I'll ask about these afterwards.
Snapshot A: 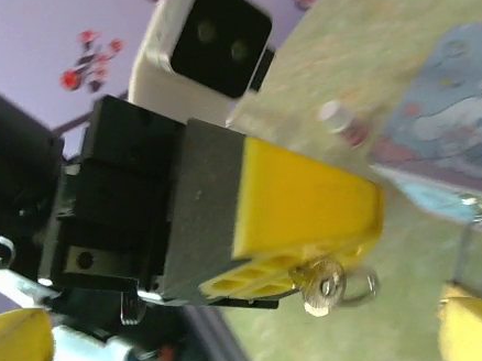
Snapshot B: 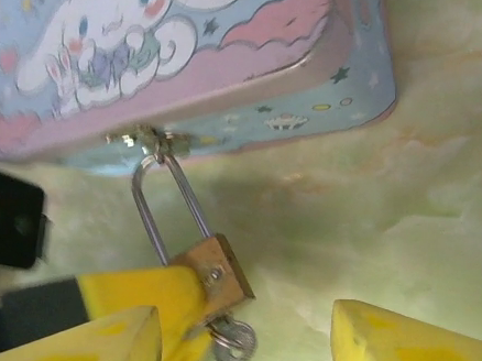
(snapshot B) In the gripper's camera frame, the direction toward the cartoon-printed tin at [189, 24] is up.
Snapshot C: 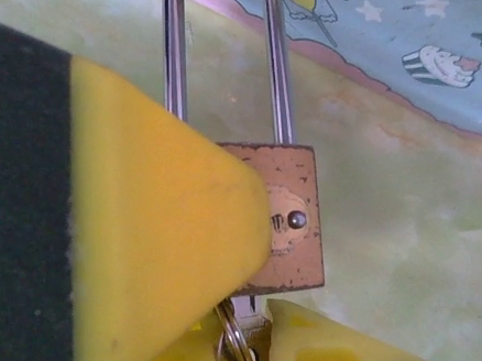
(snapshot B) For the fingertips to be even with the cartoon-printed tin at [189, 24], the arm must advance 2.9 in.
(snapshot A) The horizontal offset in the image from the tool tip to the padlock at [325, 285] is 0.9 in right.
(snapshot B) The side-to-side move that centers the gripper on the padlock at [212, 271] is 0.4 in left.
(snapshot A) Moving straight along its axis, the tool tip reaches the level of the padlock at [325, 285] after 1.0 in.
